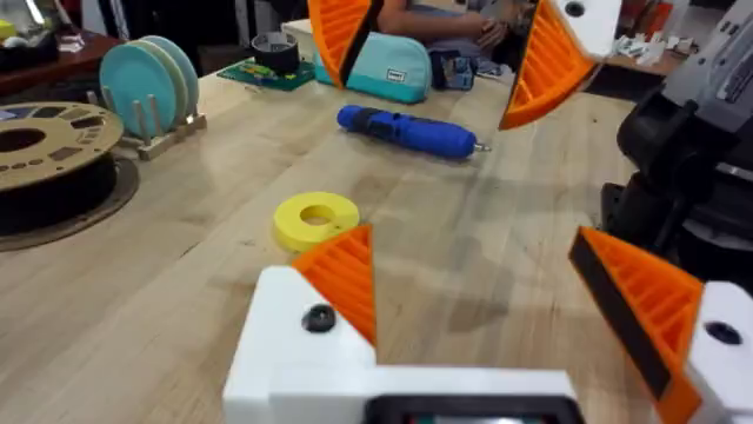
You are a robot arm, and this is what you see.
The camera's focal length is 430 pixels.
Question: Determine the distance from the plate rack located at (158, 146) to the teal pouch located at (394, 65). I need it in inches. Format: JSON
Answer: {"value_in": 16.1}

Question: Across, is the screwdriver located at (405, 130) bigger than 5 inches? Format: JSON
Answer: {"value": false}

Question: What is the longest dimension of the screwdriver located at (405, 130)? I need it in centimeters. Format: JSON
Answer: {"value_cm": 22.7}

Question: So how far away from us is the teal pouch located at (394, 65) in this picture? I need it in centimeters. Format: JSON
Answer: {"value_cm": 75.0}

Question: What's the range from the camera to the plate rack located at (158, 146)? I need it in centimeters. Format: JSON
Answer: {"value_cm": 56.1}

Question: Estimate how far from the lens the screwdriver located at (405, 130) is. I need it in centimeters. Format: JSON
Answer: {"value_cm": 60.2}

